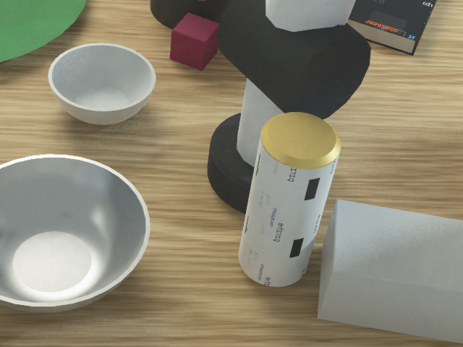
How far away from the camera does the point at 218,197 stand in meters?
0.686

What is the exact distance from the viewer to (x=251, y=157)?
661 mm

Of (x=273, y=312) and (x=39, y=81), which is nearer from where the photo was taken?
(x=273, y=312)

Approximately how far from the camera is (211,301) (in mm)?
613

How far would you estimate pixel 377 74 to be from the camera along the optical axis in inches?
32.45

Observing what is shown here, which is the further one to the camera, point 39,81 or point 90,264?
point 39,81

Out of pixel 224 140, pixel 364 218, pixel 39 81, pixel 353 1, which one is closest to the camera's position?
pixel 353 1

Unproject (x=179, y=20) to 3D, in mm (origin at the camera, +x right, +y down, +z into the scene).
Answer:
(-51, -150, 827)

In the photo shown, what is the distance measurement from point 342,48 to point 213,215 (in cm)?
17.8

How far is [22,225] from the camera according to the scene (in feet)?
2.081

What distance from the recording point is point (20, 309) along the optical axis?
1.806ft

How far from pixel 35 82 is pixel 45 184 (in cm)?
15.4

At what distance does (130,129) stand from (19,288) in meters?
0.190

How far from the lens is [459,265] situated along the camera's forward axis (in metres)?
0.588

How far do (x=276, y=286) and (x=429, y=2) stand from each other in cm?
41.4

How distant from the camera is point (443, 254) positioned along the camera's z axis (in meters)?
0.593

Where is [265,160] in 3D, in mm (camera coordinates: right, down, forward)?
(22, -9, 547)
